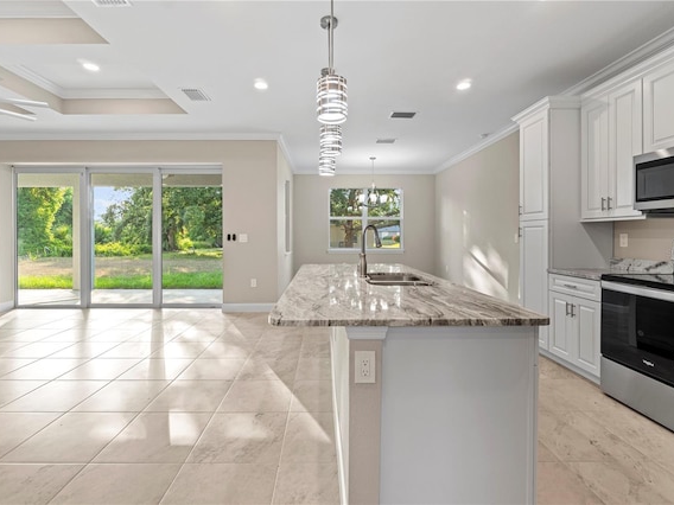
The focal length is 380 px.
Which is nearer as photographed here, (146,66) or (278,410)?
(278,410)

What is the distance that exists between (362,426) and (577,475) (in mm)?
1272

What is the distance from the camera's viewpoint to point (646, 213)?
9.66ft

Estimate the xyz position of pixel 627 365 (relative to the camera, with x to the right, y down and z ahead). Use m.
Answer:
(2.01, 0.79, 2.66)

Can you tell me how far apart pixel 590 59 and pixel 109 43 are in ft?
13.5

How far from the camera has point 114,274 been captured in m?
6.11

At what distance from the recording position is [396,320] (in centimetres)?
132

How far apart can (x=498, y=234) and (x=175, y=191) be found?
17.2ft

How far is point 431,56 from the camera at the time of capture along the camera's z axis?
131 inches

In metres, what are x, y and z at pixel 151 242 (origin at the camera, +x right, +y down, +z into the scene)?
(-3.03, -0.16, 6.09)

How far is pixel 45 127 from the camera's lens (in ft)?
17.6

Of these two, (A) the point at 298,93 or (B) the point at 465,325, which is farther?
(A) the point at 298,93

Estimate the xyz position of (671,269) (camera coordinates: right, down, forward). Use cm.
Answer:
(264, 14, 305)

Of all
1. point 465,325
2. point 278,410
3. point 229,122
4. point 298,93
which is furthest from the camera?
point 229,122

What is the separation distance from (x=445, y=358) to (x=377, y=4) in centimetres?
240

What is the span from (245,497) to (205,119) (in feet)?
15.4

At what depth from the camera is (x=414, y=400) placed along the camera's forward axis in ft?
4.67

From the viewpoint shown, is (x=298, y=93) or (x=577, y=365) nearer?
(x=577, y=365)

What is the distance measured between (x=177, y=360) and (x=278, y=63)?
2.92 m

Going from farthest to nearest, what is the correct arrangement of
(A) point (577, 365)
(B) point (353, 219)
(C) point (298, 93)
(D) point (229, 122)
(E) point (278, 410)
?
(B) point (353, 219) > (D) point (229, 122) > (C) point (298, 93) > (A) point (577, 365) > (E) point (278, 410)

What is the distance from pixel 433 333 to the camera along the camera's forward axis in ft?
4.70

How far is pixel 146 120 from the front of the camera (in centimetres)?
510

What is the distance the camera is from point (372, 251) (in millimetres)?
8895
